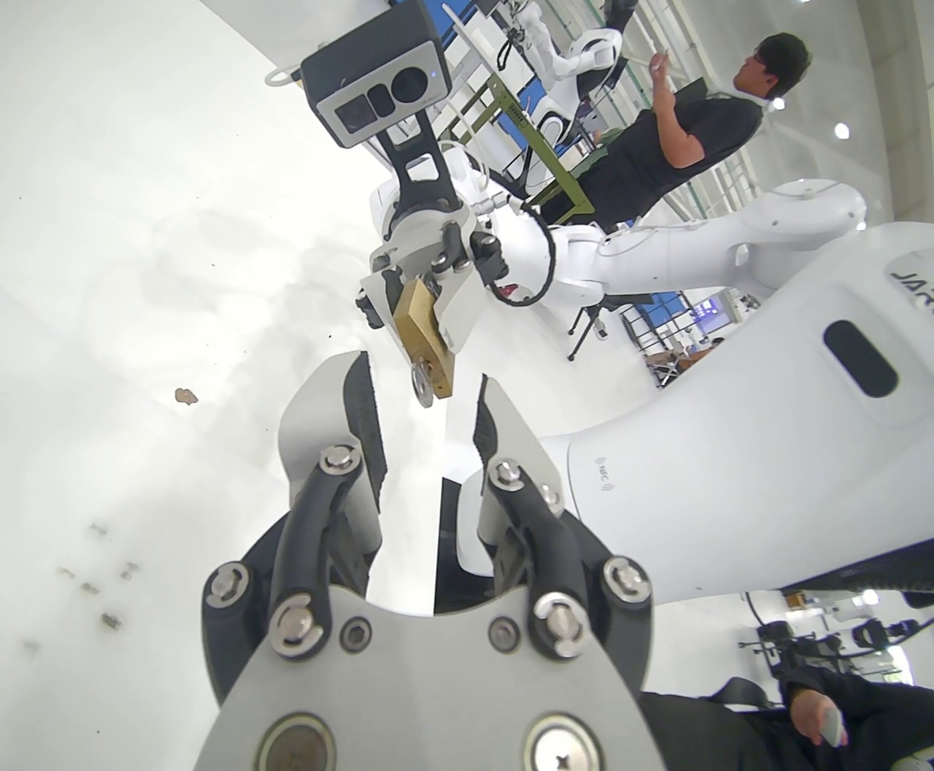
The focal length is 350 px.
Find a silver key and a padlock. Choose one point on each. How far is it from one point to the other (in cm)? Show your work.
Silver key: pixel (422, 382), depth: about 14.9 cm
Padlock: pixel (422, 329), depth: about 14.0 cm
Offset across the image: about 2.1 cm
Depth offset = 14.9 - 14.0 = 0.9 cm
Total distance = sqrt(offset across the image^2 + depth offset^2) = sqrt(2.1^2 + 0.9^2) = 2.3 cm
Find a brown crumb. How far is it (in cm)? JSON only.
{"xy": [185, 397], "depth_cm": 23.3}
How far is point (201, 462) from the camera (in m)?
0.221
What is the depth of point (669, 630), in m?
2.268
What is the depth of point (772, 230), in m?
0.370
